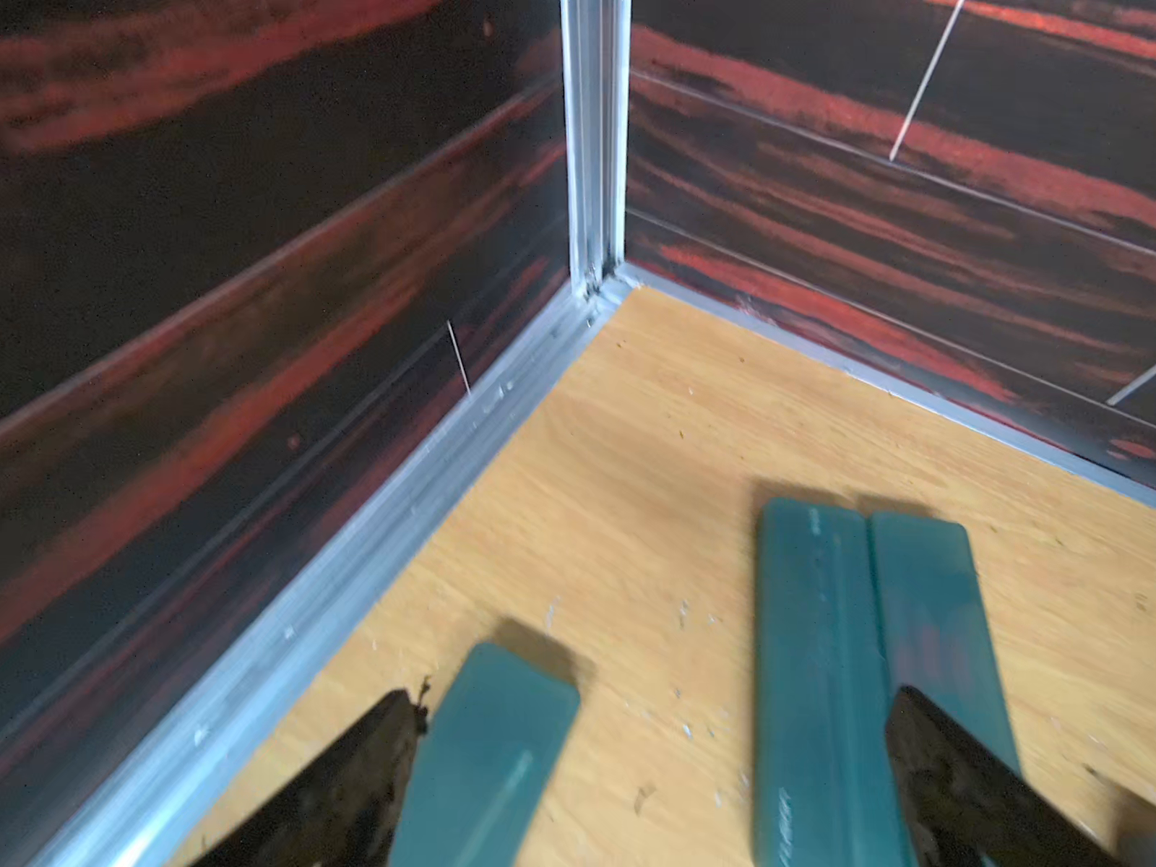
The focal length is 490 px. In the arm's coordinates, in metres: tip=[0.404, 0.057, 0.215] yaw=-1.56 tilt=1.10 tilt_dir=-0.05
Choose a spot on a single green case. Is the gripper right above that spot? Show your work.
Single green case: pixel (483, 757)
Going straight down, the gripper lands at: (596, 779)
Offset right in the image ≈ -0.059 m
Offset up in the image ≈ 0.008 m
Image right, in the arm's axes = (cos(yaw), sin(yaw)) = (cos(-1.56), sin(-1.56)) = (0.011, -1.000)
Image up, in the arm's axes = (-sin(yaw), cos(yaw)) = (1.000, 0.011)
Move = offset right × image right + offset up × image up = -0.059 × (0.011, -1.000) + 0.008 × (1.000, 0.011) = (0.007, 0.059) m
Goal = tip + move = (0.404, 0.057) + (0.007, 0.059) = (0.411, 0.116) m
Length of the move = √(0.007² + 0.059²) = 0.059 m
Lined up (within 0.02 m)? 0.059 ≥ 0.02, so no
